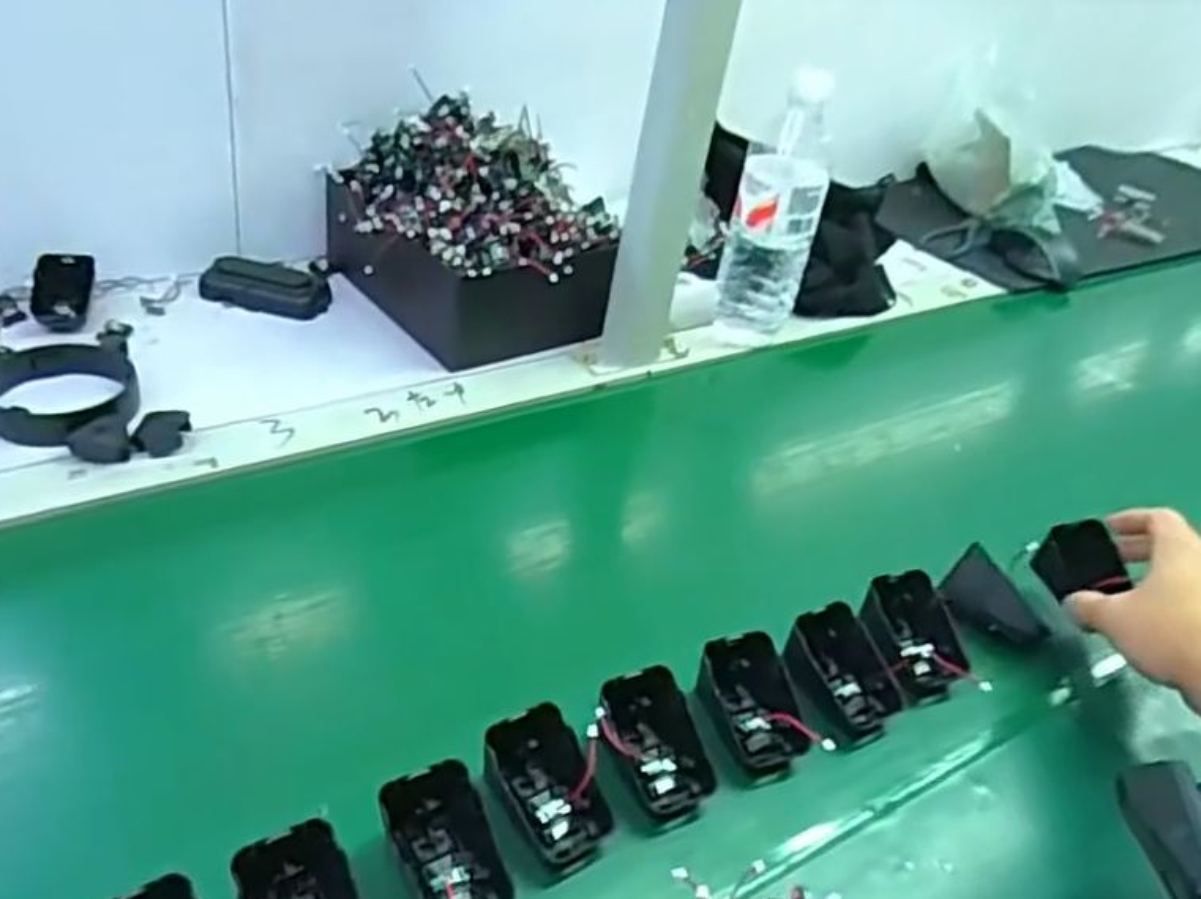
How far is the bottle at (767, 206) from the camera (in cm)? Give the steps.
Edges: (812, 67), (744, 345)
Real size ≈ 24.3 cm
Size in the image = √((812 - 744)² + (345 - 67)²) = 286 px
Focal length ≈ 970 px
Distance from the camera = focal length × real size / size in the image = 970 × 24.3 / 286 = 82.4 cm
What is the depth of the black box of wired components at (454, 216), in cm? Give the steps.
Edges: (326, 232), (619, 232)
Real size ≈ 25.1 cm
Size in the image = 619 - 326 = 293 px
Distance from the camera = focal length × real size / size in the image = 970 × 25.1 / 293 = 83.1 cm
